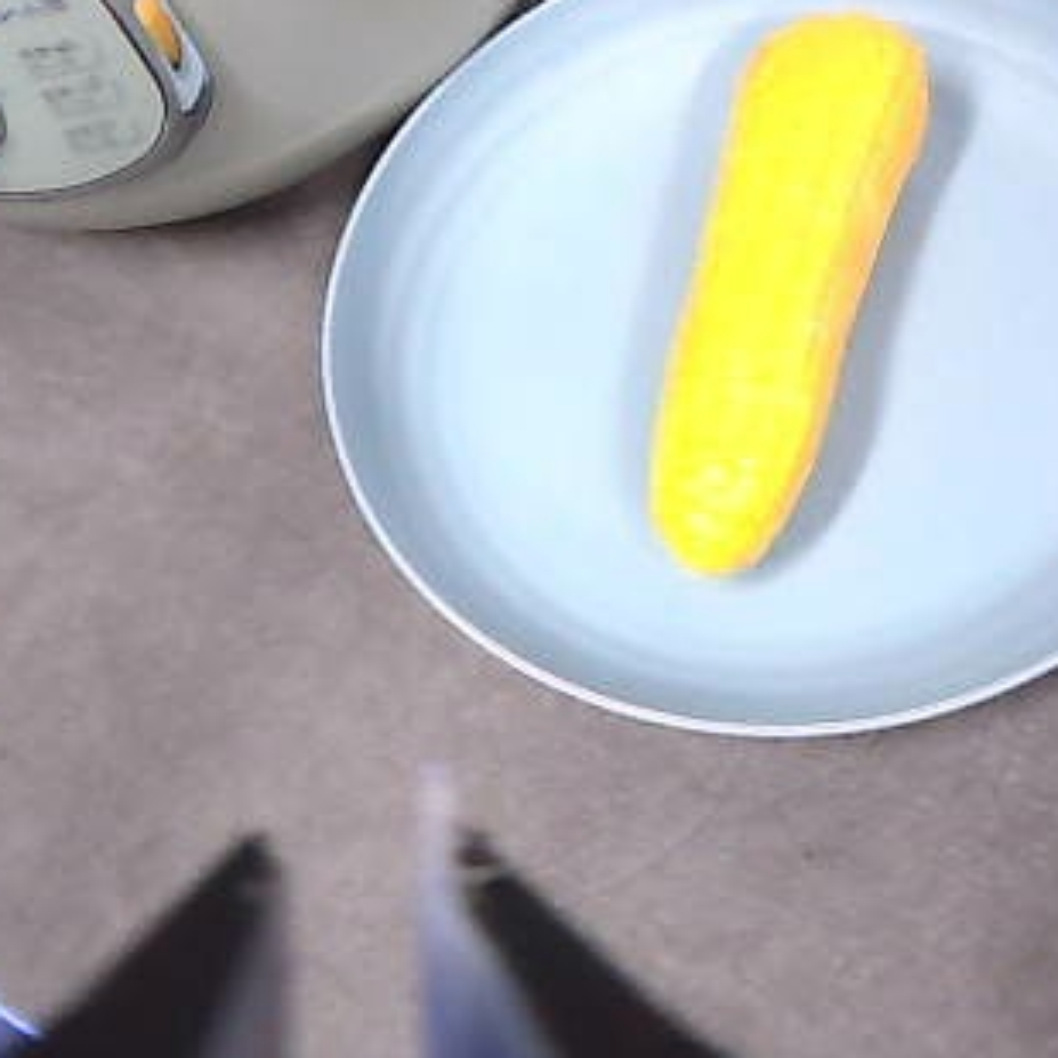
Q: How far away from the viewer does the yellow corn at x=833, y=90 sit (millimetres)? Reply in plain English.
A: The yellow corn at x=833, y=90 appears at a camera distance of 333mm.
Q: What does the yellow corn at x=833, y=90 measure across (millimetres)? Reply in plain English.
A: For the yellow corn at x=833, y=90, the width is 35mm.
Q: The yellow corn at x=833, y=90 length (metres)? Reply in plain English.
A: Measured end to end, the yellow corn at x=833, y=90 is approximately 0.130m.
